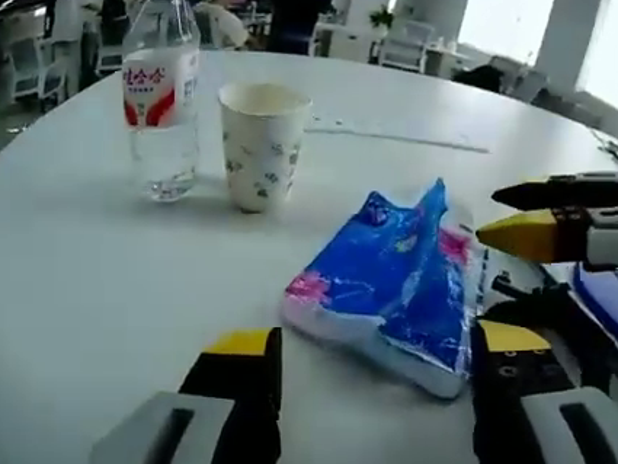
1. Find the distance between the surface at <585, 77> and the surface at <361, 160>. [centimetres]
Best guess: 283.0 cm.
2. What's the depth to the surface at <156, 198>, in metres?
Roughly 0.225 m from the viewpoint.
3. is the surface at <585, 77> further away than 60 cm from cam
yes
